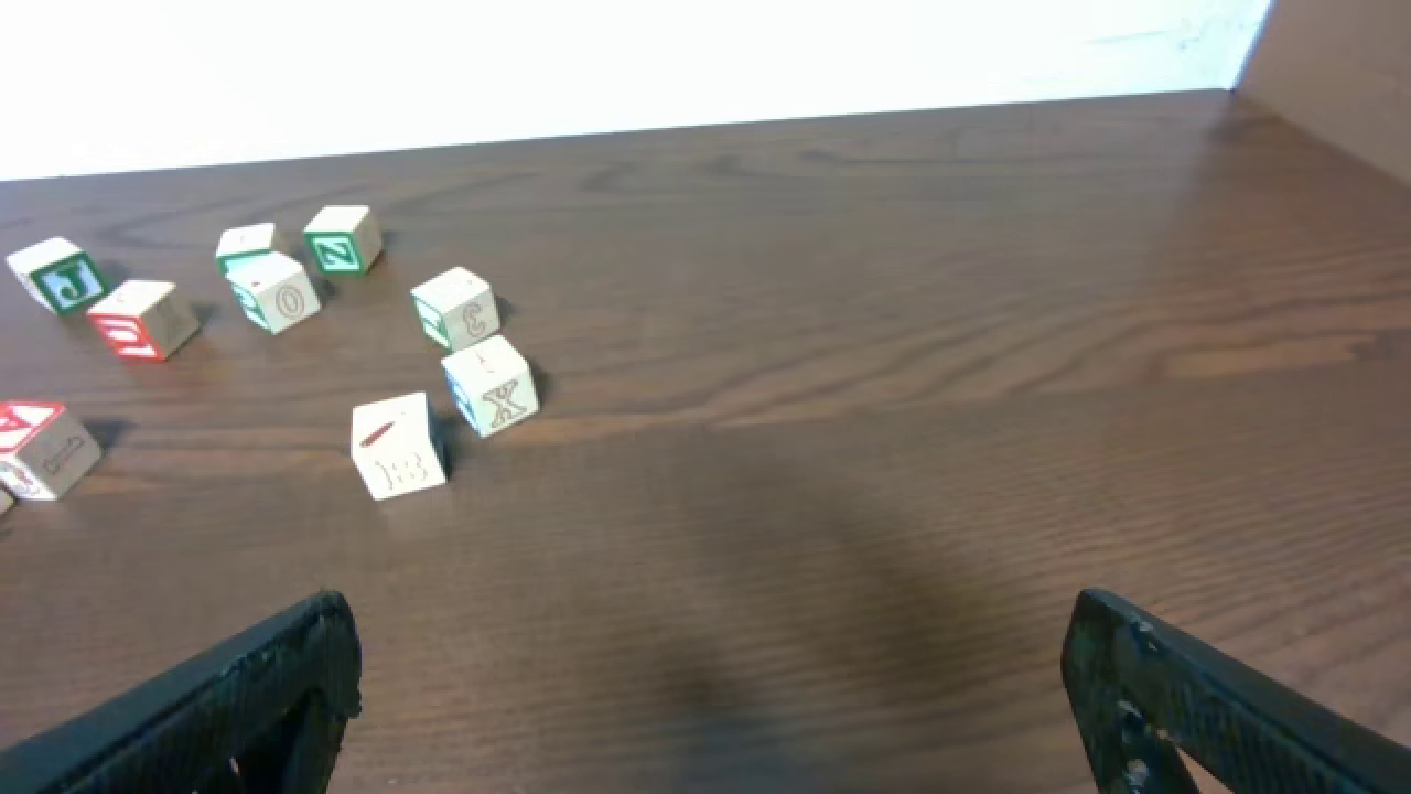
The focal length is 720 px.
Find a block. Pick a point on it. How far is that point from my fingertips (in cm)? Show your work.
Where the fingertips would meet: pixel (697, 656), depth: about 9.5 cm
Block: pixel (400, 448), depth: about 28.9 cm
Ahead = object depth - fingertip depth = 28.9 - 9.5 = 19.4 cm
Right of the fingertips: about -12.1 cm
Down from the fingertips: about -1.3 cm
Total distance = sqrt(ahead^2 + right^2 + down^2) = sqrt(19.4^2 + (-12.1)^2 + (-1.3)^2) = 22.9 cm
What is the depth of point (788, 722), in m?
0.230
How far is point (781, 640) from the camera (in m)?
0.251
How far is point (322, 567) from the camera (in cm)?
27.8
